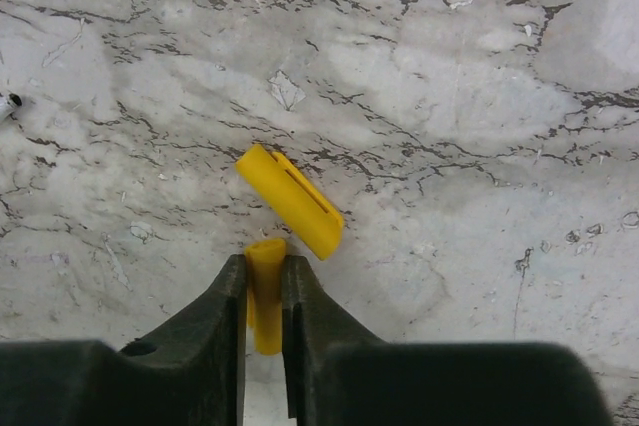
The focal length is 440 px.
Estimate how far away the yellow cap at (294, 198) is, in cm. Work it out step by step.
Actual span ≈ 4.1 cm
Edge pixels: (249, 150), (337, 244)
Span in pixels = √((337 - 249)² + (244 - 150)²) = 129 px
Depth = focal length × actual span / span in pixels = 440 × 4.1 / 129 = 14.0 cm
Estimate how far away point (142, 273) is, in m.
0.156
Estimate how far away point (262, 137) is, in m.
0.138
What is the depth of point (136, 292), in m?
0.158
